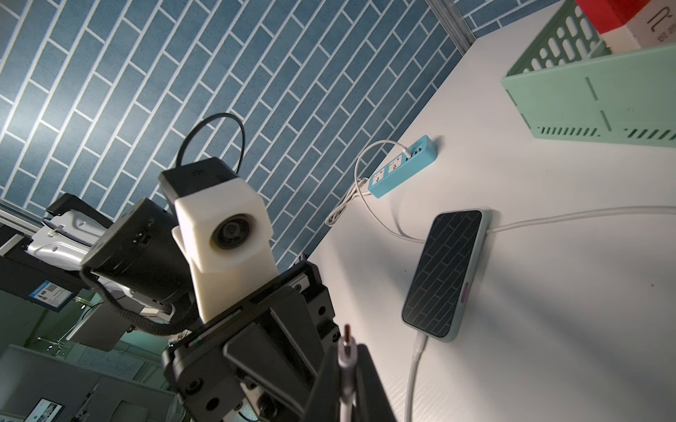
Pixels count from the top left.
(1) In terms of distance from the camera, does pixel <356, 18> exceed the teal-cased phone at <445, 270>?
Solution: yes
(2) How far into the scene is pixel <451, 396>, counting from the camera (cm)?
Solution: 21.6 centimeters
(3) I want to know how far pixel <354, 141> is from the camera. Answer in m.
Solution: 0.671 meters
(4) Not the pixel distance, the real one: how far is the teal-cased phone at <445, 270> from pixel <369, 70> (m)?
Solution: 0.544 meters
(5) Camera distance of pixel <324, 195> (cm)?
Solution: 70.2 centimeters
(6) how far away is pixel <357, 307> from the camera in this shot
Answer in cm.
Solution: 39.0 centimeters
